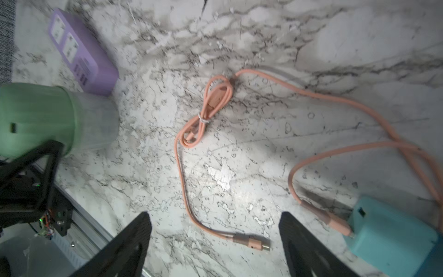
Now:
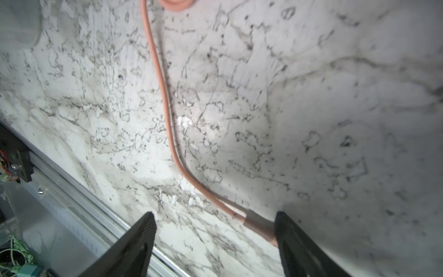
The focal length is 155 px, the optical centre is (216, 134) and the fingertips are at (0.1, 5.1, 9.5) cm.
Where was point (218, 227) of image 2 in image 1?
[210, 263]
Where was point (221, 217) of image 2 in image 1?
[211, 255]
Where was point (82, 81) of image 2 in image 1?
[134, 168]
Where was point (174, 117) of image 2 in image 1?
[186, 192]
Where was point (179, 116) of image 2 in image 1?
[189, 191]
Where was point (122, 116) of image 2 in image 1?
[155, 189]
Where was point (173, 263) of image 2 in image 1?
out of view
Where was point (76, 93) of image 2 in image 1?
[128, 174]
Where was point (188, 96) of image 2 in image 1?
[194, 182]
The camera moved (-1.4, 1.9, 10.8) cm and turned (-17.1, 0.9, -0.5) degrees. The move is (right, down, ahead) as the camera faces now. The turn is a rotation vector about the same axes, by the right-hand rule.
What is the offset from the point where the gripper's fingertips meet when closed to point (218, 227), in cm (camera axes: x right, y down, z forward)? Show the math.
In image 1: (210, 263)
Lens distortion: small, but non-square pixels can throw off triangulation
Estimated depth ≈ 12.3 cm
Right of the camera ≈ 0.2 cm
Down from the camera ≈ 6.9 cm
Offset = (right, down, depth) - fingertips = (0.2, 6.9, 12.3) - (0.1, 5.1, 9.5) = (0.1, 1.8, 2.8) cm
Between the fingers? no
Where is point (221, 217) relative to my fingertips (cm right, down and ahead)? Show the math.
In image 1: (211, 255)
Lens distortion: small, but non-square pixels can throw off triangulation
Estimated depth ≈ 11.9 cm
Right of the camera ≈ 0.4 cm
Down from the camera ≈ 6.0 cm
Offset = (right, down, depth) - fingertips = (0.4, 6.0, 11.9) - (0.1, 5.1, 9.5) = (0.3, 0.9, 2.4) cm
Between the fingers? no
